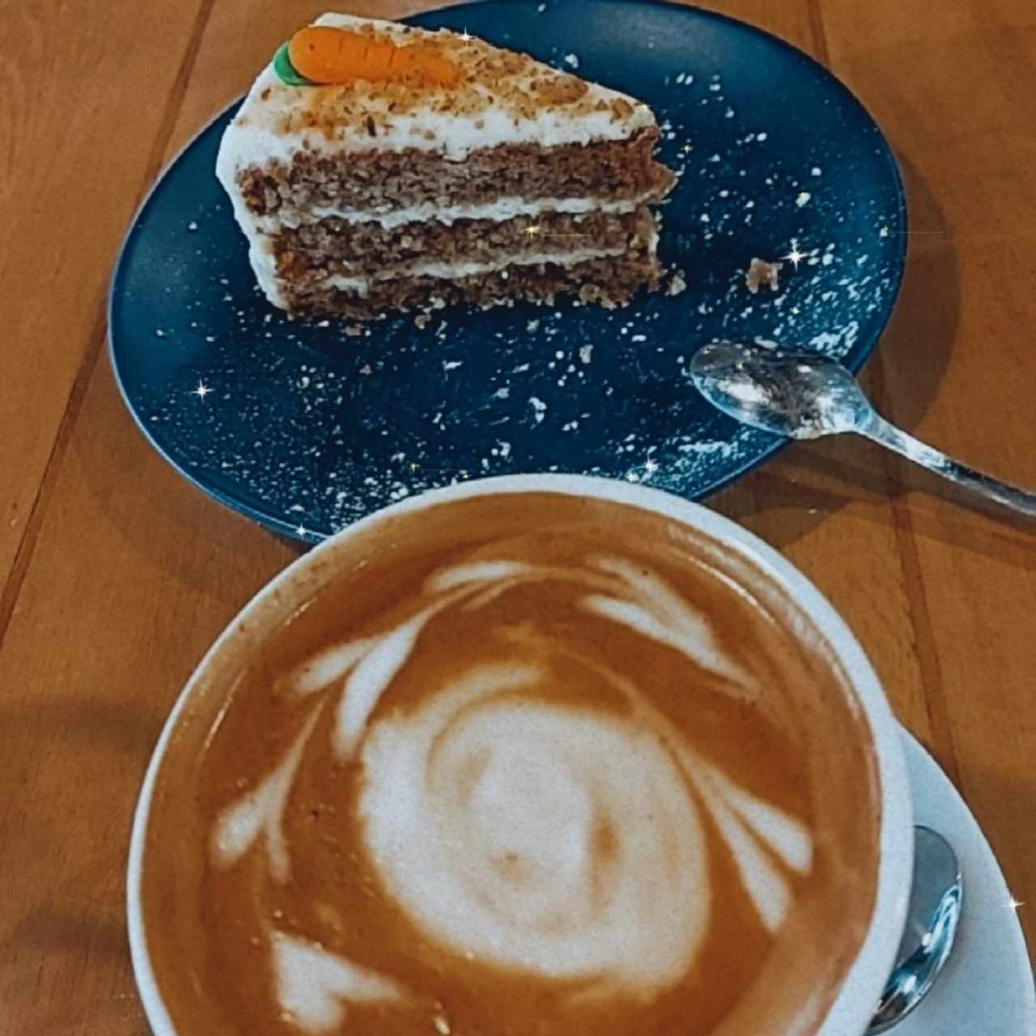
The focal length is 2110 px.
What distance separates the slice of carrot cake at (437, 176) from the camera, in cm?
Close to 55.4 cm.

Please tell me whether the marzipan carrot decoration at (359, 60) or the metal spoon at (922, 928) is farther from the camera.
The marzipan carrot decoration is more distant.

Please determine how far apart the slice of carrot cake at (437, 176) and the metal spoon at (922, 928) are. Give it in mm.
Around 257 mm, point to point.

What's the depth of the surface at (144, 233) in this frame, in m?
I'd estimate 0.530 m.

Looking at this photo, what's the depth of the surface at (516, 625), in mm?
372 mm.

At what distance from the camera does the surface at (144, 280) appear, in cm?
Roughly 52.3 cm.

